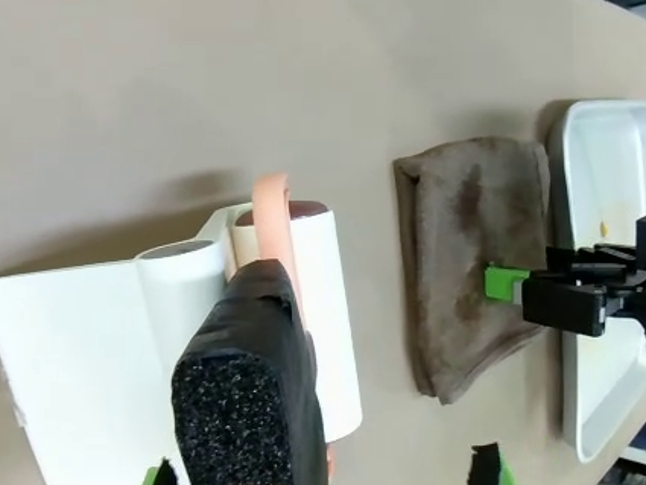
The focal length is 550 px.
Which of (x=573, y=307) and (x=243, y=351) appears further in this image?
(x=573, y=307)

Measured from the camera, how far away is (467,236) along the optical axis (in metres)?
0.37

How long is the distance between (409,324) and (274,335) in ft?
0.83

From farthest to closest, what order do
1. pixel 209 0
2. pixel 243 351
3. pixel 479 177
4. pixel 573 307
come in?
pixel 479 177 > pixel 573 307 > pixel 209 0 > pixel 243 351

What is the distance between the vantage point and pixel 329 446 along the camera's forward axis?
0.31 m

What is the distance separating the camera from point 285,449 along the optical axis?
0.10 m

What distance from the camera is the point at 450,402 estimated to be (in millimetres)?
350

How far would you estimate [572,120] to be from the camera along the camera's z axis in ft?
1.54

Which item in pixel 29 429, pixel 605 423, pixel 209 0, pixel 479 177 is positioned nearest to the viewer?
pixel 29 429

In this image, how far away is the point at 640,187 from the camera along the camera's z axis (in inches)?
24.33

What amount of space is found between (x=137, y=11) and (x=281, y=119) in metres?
0.09

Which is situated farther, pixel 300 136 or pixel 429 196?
pixel 429 196

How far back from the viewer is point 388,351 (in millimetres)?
340

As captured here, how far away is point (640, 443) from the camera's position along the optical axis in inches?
70.22

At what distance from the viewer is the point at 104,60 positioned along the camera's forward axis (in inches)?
8.79

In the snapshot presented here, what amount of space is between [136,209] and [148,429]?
0.10m

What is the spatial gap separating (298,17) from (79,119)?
13.5 centimetres

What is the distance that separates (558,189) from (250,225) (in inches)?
12.36

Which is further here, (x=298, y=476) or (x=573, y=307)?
(x=573, y=307)

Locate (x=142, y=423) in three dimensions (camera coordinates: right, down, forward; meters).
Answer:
(-0.064, 0.064, 0.183)

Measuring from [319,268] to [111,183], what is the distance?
0.321 feet

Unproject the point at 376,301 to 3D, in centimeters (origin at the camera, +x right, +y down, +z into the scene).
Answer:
(3.2, 3.5, 33.1)

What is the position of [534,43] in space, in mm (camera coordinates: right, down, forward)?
(187, -177, 445)
